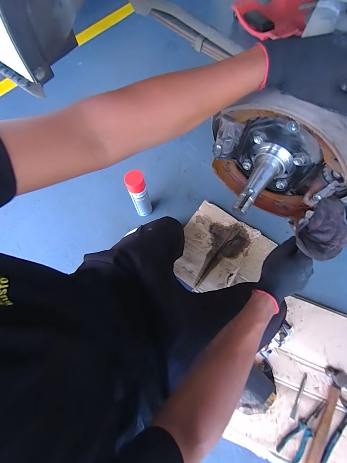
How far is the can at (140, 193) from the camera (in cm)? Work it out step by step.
Edge pixels: (130, 170), (145, 216)
Physical size ~ 18.2 cm
Size in the image = sqrt((145 - 130)**2 + (216 - 170)**2) = 48 px
Focal length ~ 240 px
Distance = focal length * physical size / size in the image = 240 * 18.2 / 48 = 91.0 cm
